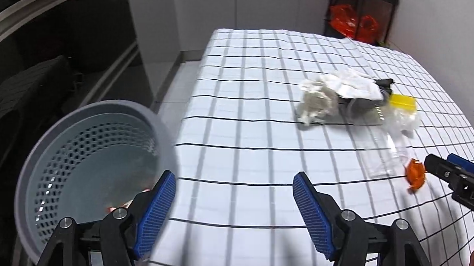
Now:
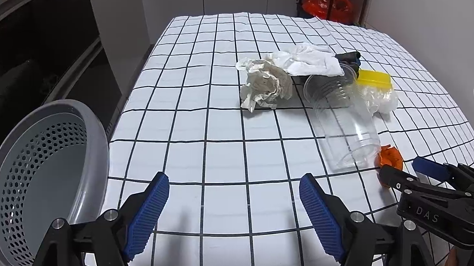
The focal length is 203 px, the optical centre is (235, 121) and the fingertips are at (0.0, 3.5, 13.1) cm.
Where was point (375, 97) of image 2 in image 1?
[403, 117]
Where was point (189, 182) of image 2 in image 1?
[258, 183]
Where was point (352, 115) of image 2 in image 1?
[384, 132]
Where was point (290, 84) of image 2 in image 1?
[336, 103]
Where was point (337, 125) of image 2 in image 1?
[372, 139]
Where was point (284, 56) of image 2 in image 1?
[335, 80]
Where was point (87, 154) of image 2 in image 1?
[159, 155]
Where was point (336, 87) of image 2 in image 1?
[374, 108]
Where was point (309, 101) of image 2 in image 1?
[351, 119]
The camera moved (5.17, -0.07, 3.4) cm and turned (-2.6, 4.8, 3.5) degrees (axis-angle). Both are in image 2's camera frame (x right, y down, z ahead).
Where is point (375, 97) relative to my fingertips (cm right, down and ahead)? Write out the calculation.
Same point in image 1: (403, 117)
Lens distortion: too large to triangulate
Estimated depth ~ 20.0 cm
Right of the camera ~ 16.9 cm
Down from the camera ~ -3.0 cm
From the fingertips = (right, down, depth) - fingertips = (16.9, -3.0, 20.0) - (0.0, 3.5, 13.1) = (16.9, -6.5, 6.9) cm
Would closing now pinch that exact spot? no
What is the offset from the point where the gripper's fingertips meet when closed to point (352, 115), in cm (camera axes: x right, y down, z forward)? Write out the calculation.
Same point in image 1: (384, 132)
Lens distortion: too large to triangulate
Estimated depth ~ 17.2 cm
Right of the camera ~ 11.3 cm
Down from the camera ~ -0.6 cm
From the fingertips = (right, down, depth) - fingertips = (11.3, -0.6, 17.2) - (0.0, 3.5, 13.1) = (11.3, -4.1, 4.1) cm
Would closing now pinch that exact spot? no
